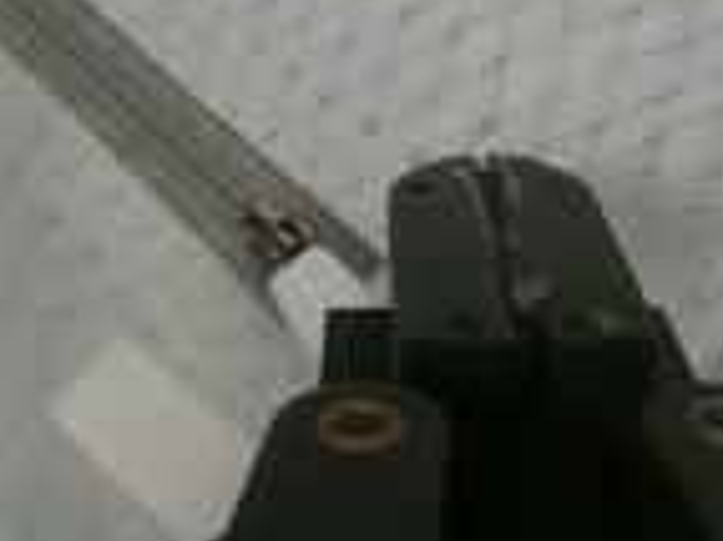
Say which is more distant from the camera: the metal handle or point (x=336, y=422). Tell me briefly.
I don't see the metal handle anywhere in the frame.

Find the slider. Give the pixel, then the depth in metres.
(x=270, y=230), 0.121m

